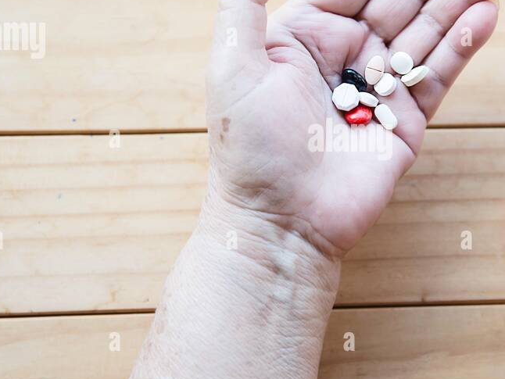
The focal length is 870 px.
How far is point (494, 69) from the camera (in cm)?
42.8
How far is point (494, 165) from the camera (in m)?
0.423
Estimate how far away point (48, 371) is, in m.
0.413
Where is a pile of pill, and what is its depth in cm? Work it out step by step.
Location: (381, 86)
Edges: (342, 110), (422, 66)
Span in pixels = sqrt((422 - 342)^2 + (110 - 66)^2) = 91 px
Actual span ≈ 4.2 cm
Depth = focal length * actual span / span in pixels = 870 * 4.2 / 91 = 40.2 cm
